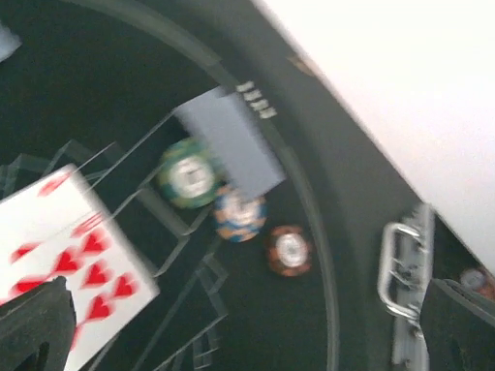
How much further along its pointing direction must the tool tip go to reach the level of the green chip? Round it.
0.15 metres
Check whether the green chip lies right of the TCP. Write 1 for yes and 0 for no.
0
